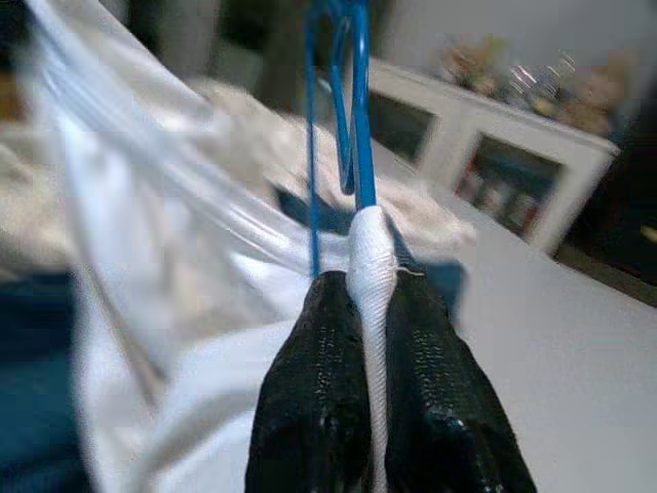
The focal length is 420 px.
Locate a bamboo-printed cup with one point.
Bamboo-printed cup not visible

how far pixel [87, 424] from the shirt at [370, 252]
5.9 inches

